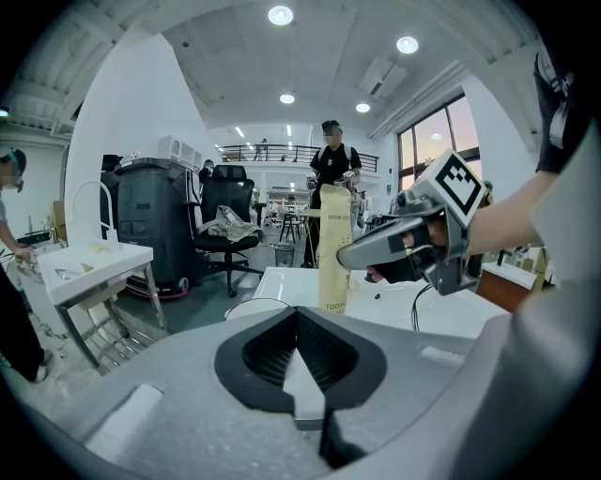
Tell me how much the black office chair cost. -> The photo can't show what the chair cost, so I can't tell.
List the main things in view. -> Gripper jaws, yellow packet, white table, office chair, trash bin, small white sink, people, windows, ceiling lights
Tell me how far it is between the spot at (333, 258) and the spot at pixel (173, 275). Give it in feet. Round it. -> 4
At what distance from the camera does the spot at pixel (266, 109) appear? Give it in feet. Round it. -> 14
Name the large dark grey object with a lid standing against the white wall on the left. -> A wheeled trash bin
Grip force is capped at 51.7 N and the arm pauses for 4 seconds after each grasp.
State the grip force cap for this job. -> 51.7 N
how far away is the spot at pixel (380, 175) from the camera in this shot
Give it in feet. Round it. -> 19
